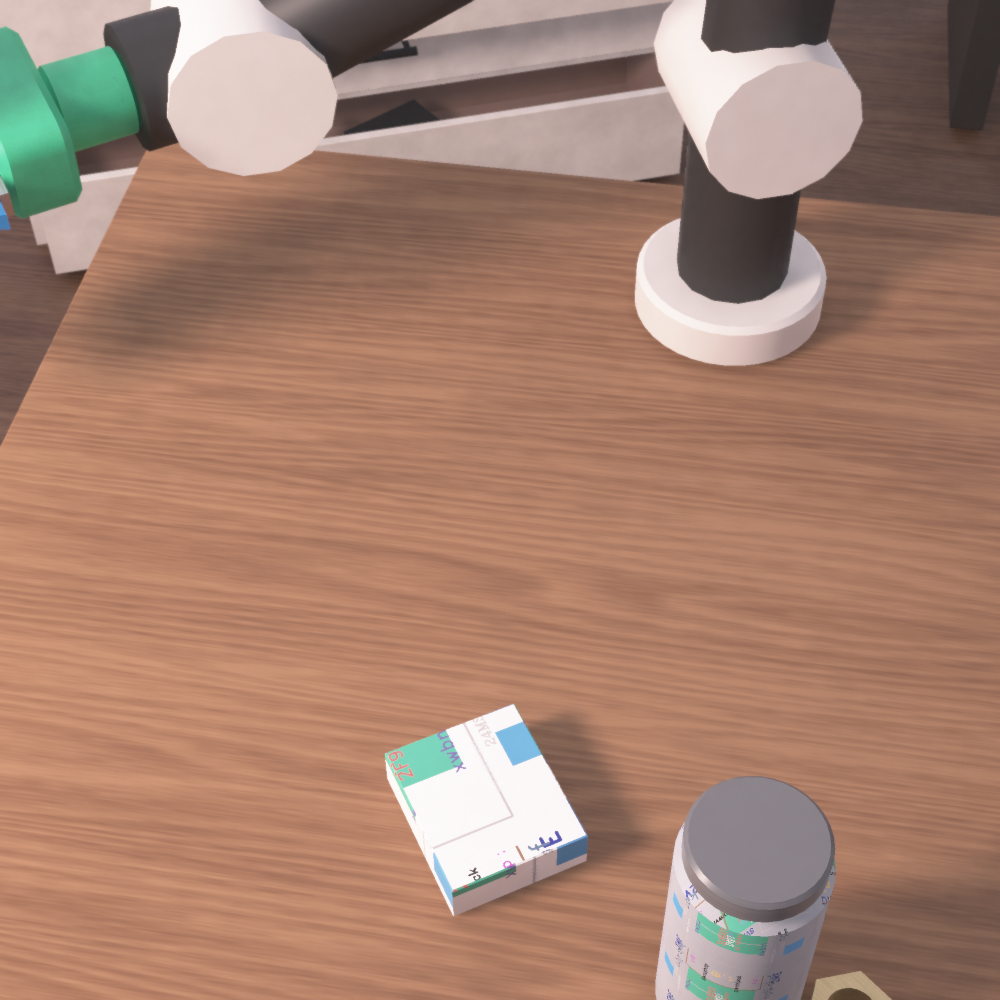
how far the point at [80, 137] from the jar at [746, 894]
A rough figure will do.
Roughly 22 inches in a straight line.
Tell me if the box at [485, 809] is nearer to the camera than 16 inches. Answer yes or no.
No
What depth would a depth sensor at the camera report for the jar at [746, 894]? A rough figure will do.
I'd say 27 inches.
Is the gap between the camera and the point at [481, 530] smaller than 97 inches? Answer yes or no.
Yes
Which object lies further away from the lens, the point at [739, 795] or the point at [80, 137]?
That's the point at [80, 137].
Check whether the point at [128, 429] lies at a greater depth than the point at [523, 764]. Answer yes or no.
Yes
